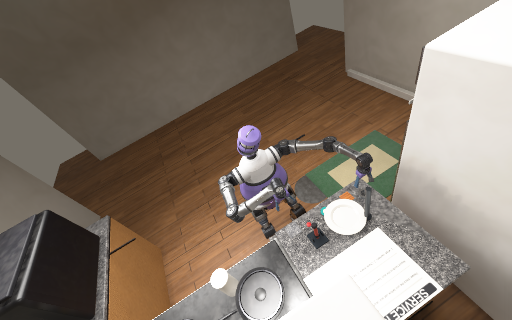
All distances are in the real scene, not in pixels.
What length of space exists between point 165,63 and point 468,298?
201.75 inches

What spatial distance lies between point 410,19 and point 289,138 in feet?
6.693

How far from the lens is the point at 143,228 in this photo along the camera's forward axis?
3207 millimetres

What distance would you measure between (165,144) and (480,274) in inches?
178.30

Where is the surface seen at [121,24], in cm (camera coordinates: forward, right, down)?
(373.3, -220.5, -222.1)

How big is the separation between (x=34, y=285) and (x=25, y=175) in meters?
2.179

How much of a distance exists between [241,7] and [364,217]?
177.06 inches

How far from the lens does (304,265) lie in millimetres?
1395

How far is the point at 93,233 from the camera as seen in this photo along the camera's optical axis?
6.612 feet

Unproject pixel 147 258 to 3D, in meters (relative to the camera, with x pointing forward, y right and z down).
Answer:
(2.477, -1.180, 1.071)

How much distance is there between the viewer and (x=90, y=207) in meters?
3.889

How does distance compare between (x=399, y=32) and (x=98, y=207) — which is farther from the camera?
(x=98, y=207)

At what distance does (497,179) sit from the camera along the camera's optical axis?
1.057m

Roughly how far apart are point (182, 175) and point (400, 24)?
12.048 feet

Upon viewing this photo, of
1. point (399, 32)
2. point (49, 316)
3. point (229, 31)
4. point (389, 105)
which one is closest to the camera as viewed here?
point (49, 316)

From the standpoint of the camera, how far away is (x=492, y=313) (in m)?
1.588

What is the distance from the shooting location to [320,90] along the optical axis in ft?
13.344

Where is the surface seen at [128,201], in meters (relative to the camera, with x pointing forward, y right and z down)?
(3.687, -2.064, 0.672)

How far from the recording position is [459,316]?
1.684 metres

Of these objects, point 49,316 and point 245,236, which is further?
point 245,236

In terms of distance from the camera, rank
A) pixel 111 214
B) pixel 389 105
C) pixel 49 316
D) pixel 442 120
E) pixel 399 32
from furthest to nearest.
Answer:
pixel 111 214 → pixel 389 105 → pixel 399 32 → pixel 49 316 → pixel 442 120

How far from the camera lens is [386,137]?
2.932 metres

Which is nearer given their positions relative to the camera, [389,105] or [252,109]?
[389,105]
